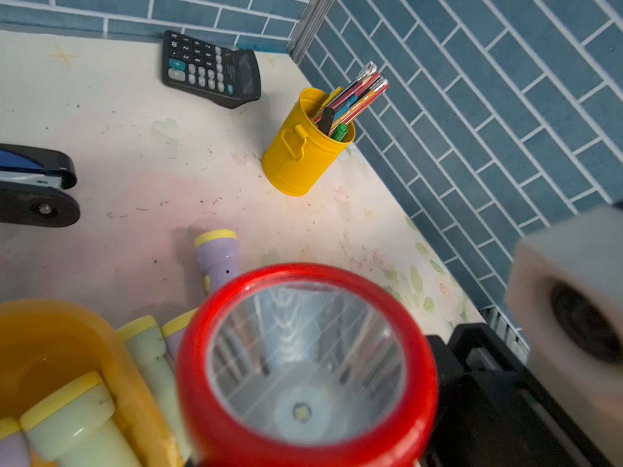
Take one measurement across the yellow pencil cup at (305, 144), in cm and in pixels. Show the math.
Real size ≈ 8.3 cm
Endpoints: (282, 124), (329, 165)
Size in the image = sqrt((329 - 282)^2 + (165 - 124)^2) = 62 px
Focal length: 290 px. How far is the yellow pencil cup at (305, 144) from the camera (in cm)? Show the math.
Depth = focal length * real size / size in the image = 290 * 8.3 / 62 = 38.8 cm
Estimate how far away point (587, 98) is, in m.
0.43
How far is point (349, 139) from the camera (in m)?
0.40
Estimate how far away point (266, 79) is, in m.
0.57
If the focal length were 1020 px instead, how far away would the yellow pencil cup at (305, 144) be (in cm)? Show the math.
Depth = focal length * real size / size in the image = 1020 * 8.3 / 62 = 136.5 cm
